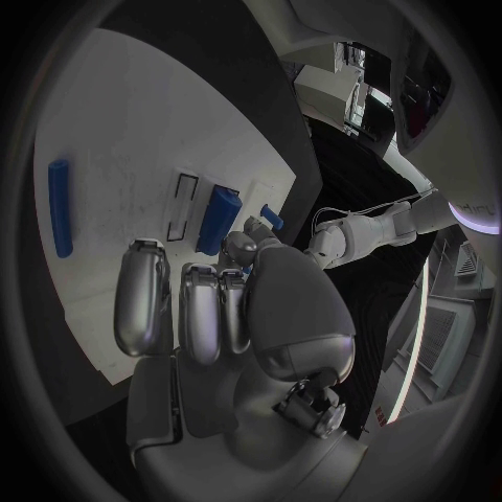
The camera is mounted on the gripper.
the blue block at (x=224, y=206) breadth (centimetres)	2.8
the blue block at (x=224, y=206) depth from viewpoint (centimetres)	13.4
